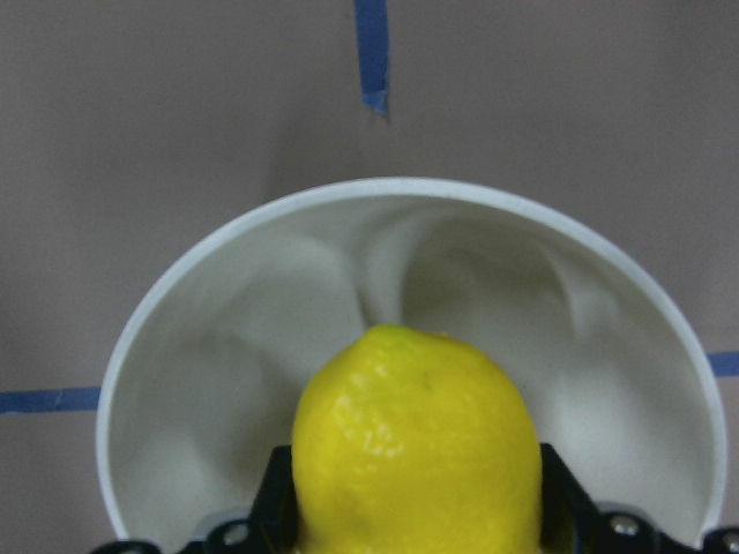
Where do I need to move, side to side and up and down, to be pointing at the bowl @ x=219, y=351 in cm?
Left: 6.4 cm, up: 3.0 cm.
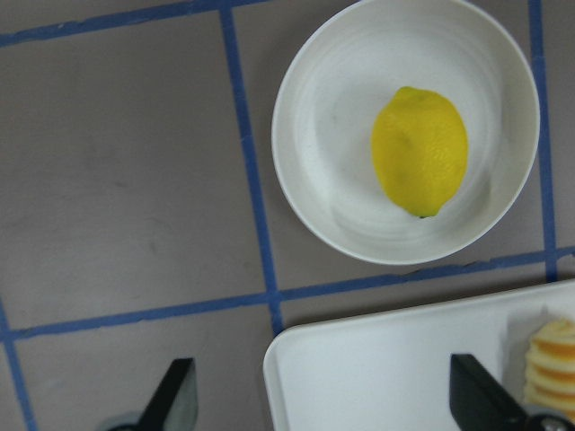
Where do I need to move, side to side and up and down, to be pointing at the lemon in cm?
Right: 7.1 cm, up: 9.9 cm.
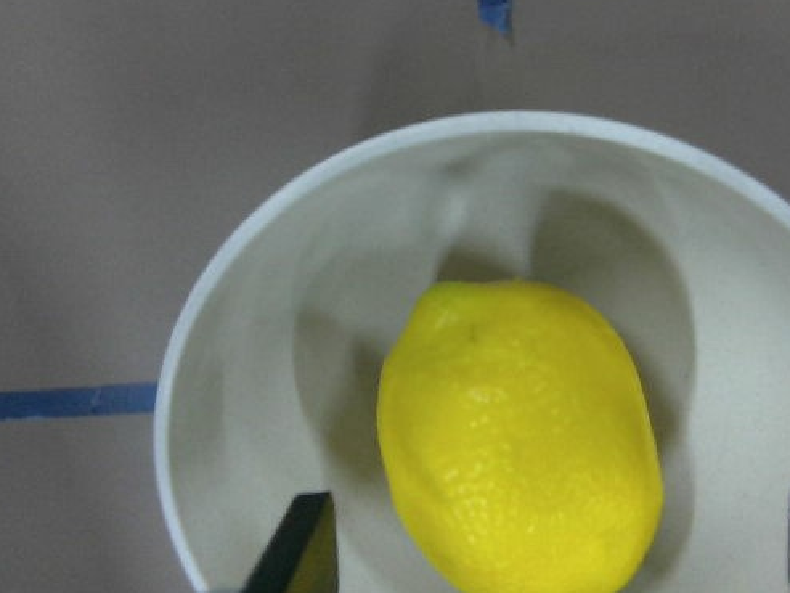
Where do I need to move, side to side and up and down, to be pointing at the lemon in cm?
Left: 0.8 cm, up: 1.2 cm.
